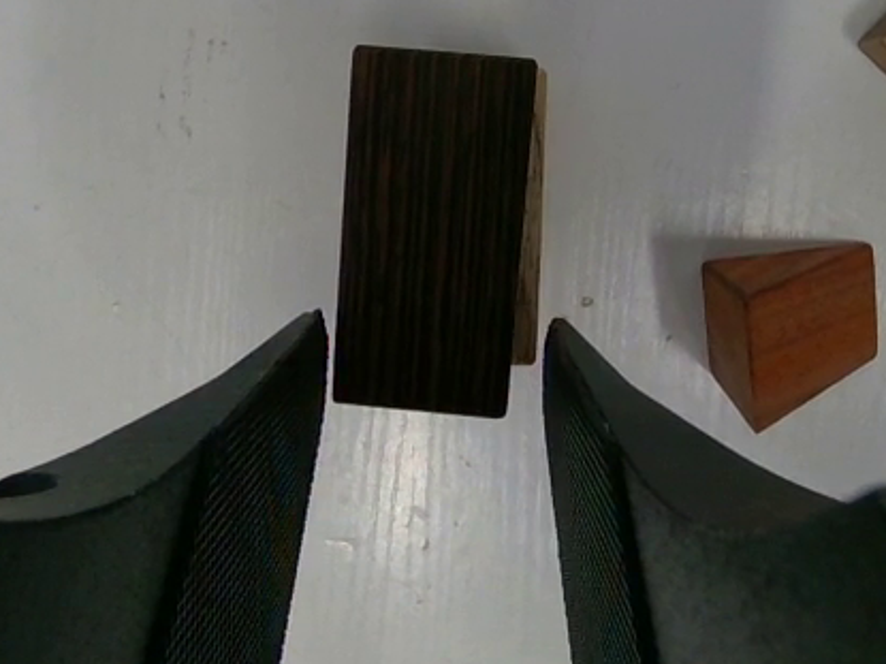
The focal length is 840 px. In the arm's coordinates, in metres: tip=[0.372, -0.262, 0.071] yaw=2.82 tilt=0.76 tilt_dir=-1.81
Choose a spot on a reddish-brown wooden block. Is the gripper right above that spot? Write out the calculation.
Reddish-brown wooden block: at (788, 314)
Spot straight below the gripper: (431, 335)
Error right in the image ≈ 0.072 m
Error up in the image ≈ -0.001 m
Image right, in the arm's axes = (cos(yaw), sin(yaw)) = (cos(2.82), sin(2.82)) = (-0.949, 0.316)
Image up, in the arm's axes = (-sin(yaw), cos(yaw)) = (-0.316, -0.949)
Move = error right · image right + error up · image up = 0.072 · (-0.949, 0.316) + (-0.001) · (-0.316, -0.949) = (-0.068, 0.024) m
New position = tip + move = (0.372, -0.262) + (-0.068, 0.024) = (0.304, -0.238) m
Distance to move = √((-0.068)² + 0.024²) = 0.072 m
Lined up (within 0.02 m)? 0.072 ≥ 0.02, so no
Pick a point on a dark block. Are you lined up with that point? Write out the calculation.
Dark block: at (436, 176)
Spot straight below the gripper: (431, 335)
Error right in the image ≈ 0.002 m
Error up in the image ≈ 0.029 m
Image right, in the arm's axes = (cos(yaw), sin(yaw)) = (cos(2.82), sin(2.82)) = (-0.949, 0.316)
Image up, in the arm's axes = (-sin(yaw), cos(yaw)) = (-0.316, -0.949)
Move = error right · image right + error up · image up = 0.002 · (-0.949, 0.316) + 0.029 · (-0.316, -0.949) = (-0.011, -0.027) m
New position = tip + move = (0.372, -0.262) + (-0.011, -0.027) = (0.361, -0.289) m
Distance to move = √((-0.011)² + (-0.027)²) = 0.029 m
Lined up (within 0.02 m)? 0.029 ≥ 0.02, so no
